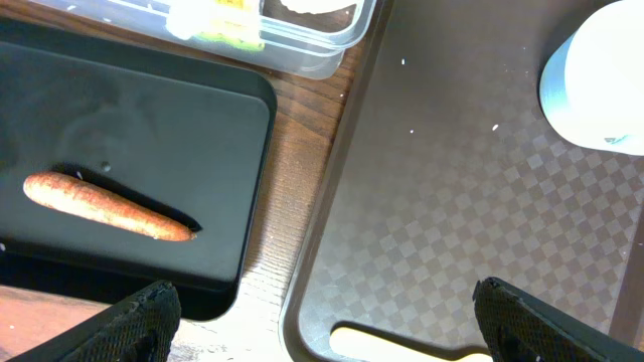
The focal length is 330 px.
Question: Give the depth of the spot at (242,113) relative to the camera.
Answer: About 27.9 centimetres.

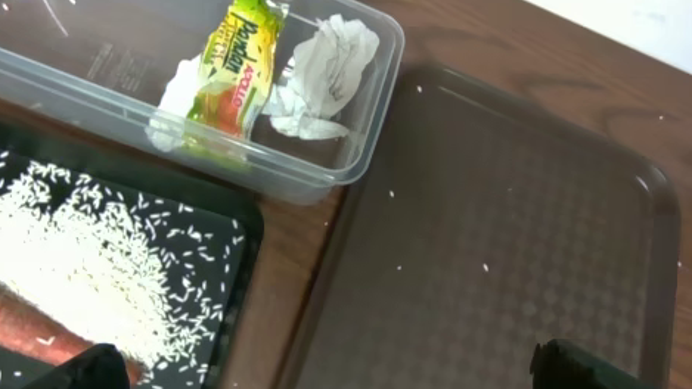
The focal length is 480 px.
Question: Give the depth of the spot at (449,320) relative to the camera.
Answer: About 38.2 centimetres.

